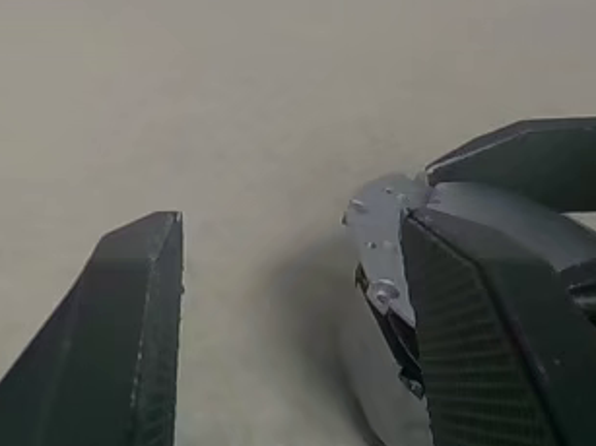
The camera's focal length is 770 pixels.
Which one is closer to the lens, the surface at (542,231) or the surface at (107,191), in this image? The surface at (542,231)
Which one is closer to the lens, the surface at (562,128) or the surface at (142,365), in this image? The surface at (142,365)
Which one is closer to the lens, the surface at (4,239) or the surface at (237,419), in this image? The surface at (237,419)
